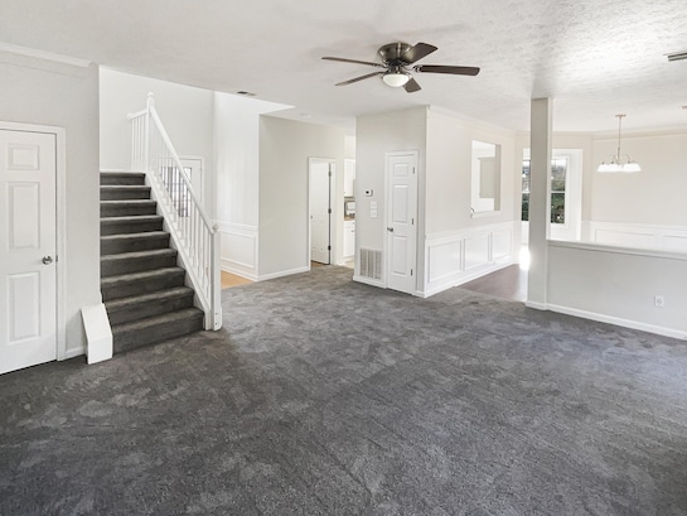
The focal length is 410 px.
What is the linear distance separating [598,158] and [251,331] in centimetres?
774

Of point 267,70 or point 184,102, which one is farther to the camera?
point 184,102

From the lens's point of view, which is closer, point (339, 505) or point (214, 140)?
point (339, 505)

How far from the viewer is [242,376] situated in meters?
3.41

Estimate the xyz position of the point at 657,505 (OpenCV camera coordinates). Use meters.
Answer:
(1.56, 1.22, 2.06)

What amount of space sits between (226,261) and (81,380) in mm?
4418

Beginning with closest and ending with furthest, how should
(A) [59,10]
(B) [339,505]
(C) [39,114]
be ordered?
(B) [339,505] < (A) [59,10] < (C) [39,114]

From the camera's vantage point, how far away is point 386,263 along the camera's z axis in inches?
251

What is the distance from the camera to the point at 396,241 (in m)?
6.23

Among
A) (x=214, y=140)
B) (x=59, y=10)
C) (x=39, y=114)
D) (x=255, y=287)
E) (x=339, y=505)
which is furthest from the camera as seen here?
(x=214, y=140)

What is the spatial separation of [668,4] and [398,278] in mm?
4328

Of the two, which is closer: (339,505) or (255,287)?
(339,505)

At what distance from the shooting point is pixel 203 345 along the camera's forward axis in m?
4.09

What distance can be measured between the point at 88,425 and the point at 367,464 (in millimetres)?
1828

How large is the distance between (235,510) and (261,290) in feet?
14.4

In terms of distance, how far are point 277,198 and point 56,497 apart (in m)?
5.52

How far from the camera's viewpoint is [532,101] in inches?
205

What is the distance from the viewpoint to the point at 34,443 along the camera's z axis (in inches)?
98.0

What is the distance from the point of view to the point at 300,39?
10.3 feet

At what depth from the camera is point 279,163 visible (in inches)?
278

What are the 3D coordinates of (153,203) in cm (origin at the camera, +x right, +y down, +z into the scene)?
(-247, -70, 529)

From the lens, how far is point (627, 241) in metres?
8.04

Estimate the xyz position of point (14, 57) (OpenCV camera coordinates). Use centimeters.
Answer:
(-265, -161, 326)
